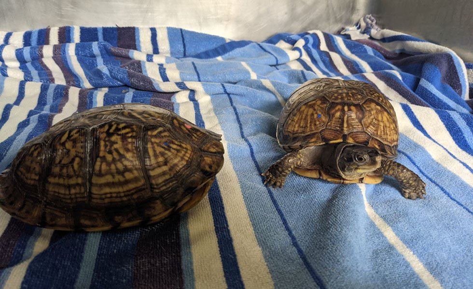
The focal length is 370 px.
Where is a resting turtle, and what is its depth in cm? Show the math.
Position in the image: (340, 137)
Endpoints: (279, 118), (424, 183)
Apparent size = √((424 − 279)² + (183 − 118)²) = 159 px
Physical size ≈ 14.0 cm
Depth = focal length × physical size / apparent size = 370 × 14.0 / 159 = 32.6 cm
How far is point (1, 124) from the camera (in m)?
0.36
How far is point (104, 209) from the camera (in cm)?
24.8
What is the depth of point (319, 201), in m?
0.29
